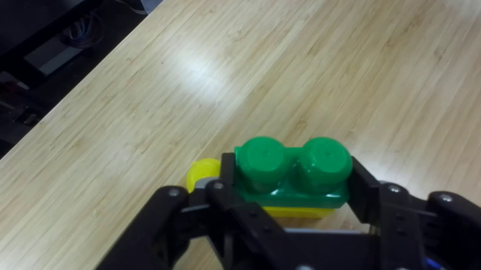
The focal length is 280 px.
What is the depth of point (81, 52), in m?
1.233
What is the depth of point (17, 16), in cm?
30.3
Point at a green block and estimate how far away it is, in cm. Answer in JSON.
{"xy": [288, 176], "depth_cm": 14.7}
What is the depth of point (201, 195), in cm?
12.2
